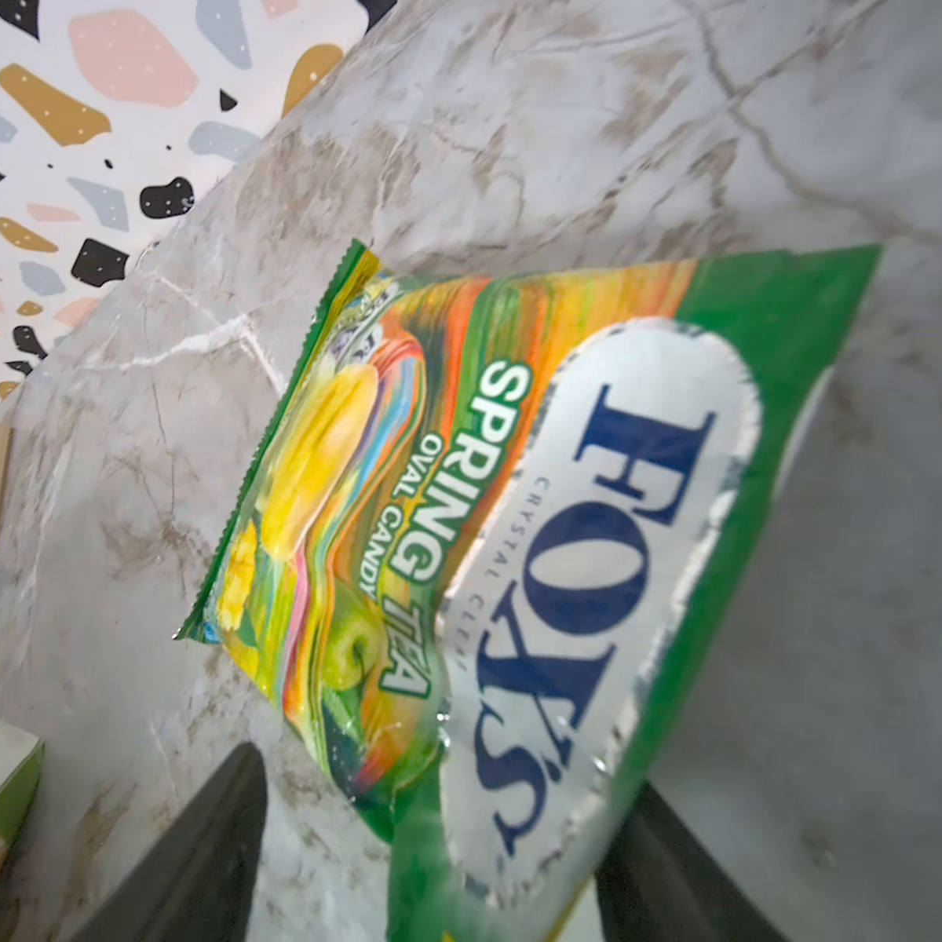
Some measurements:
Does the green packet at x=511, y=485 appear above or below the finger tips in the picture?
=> above
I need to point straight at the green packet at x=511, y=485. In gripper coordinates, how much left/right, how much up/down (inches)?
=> right by 0.6; up by 1.6
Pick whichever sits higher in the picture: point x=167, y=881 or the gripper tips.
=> the gripper tips
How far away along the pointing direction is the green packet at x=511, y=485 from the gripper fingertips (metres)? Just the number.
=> 0.024
